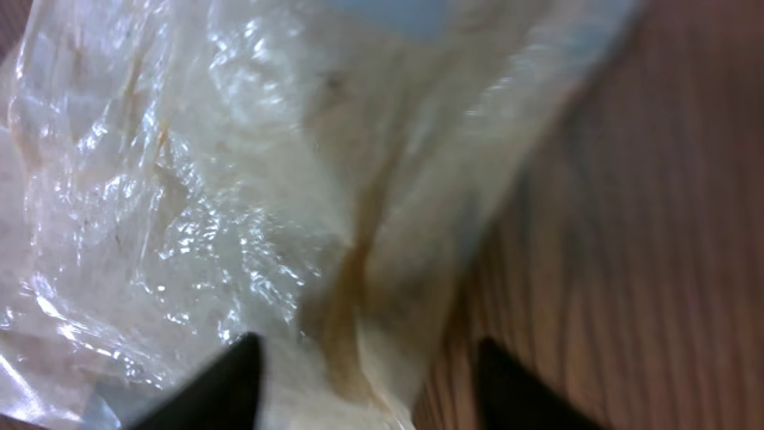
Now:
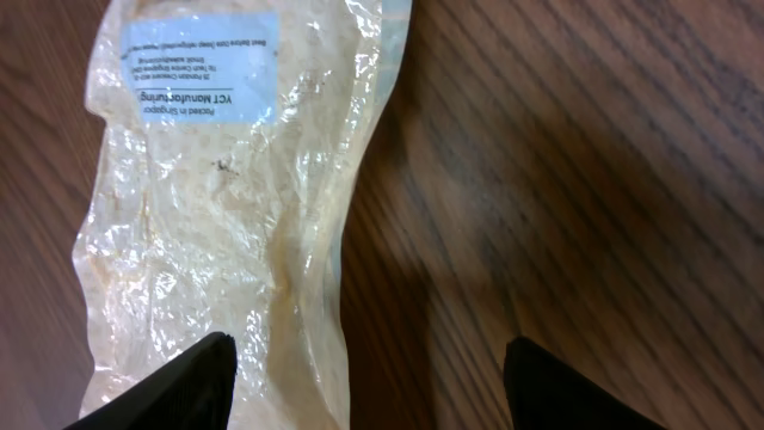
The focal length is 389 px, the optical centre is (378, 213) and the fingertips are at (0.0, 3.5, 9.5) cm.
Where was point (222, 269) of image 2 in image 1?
[276, 208]
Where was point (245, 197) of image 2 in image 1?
[347, 131]
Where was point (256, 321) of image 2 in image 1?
[312, 278]
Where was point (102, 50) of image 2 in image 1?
out of view
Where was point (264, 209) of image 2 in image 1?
[365, 151]
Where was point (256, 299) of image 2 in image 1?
[319, 253]
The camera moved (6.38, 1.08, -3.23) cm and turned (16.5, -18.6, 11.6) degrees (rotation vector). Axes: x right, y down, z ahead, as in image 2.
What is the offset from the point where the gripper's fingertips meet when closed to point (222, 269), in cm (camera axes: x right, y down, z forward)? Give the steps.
Match in image 1: (276, 208)
Lens distortion: small
Corrected for the turn = (276, 208) rotated by (-16.5, 18.6, -11.6) degrees = (416, 330)
Disparity in x = 416 − 222 = 194 px
Pixels from centre = 416 − 378 = 38 px
Depth = (focal length × move right − pixels from centre × move ahead) / disparity = (389 × 6.38 − 38 × (-3.23)) / 194 = (2481.82 − (-122.74)) / 194 = 2604.56 / 194 = 13.4 cm
Right of the camera = (x − centre x) × depth / focal length = (222 − 378) × 13.4 / 389 = -5.4 cm
Down from the camera = (y − centre y) × depth / focal length = (269 − 213) × 13.4 / 389 = 1.9 cm
Offset = (right, down, depth) − fingertips = (-5.4, 1.9, 13.4) − (0.0, 3.5, 9.5) = (-5.4, -1.6, 3.9) cm
Would closing now pinch that exact spot? no
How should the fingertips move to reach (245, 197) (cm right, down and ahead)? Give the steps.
Match in image 1: (347, 131)
Lens distortion: small
Corrected for the turn = (347, 131) rotated by (-16.5, 18.6, -11.6) degrees = (470, 239)
Disparity in x = 470 − 245 = 225 px
Pixels from centre = 470 − 378 = 92 px
Depth = (focal length × move right − pixels from centre × move ahead) / disparity = (389 × 6.38 − 92 × (-3.23)) / 225 = (2481.82 − (-297.16)) / 225 = 2778.98 / 225 = 12.4 cm
Right of the camera = (x − centre x) × depth / focal length = (245 − 378) × 12.4 / 389 = -4.2 cm
Down from the camera = (y − centre y) × depth / focal length = (197 − 213) × 12.4 / 389 = -0.5 cm
Offset = (right, down, depth) − fingertips = (-4.2, -0.5, 12.4) − (0.0, 3.5, 9.5) = (-4.2, -4.0, 2.9) cm
Would closing now pinch that exact spot? no
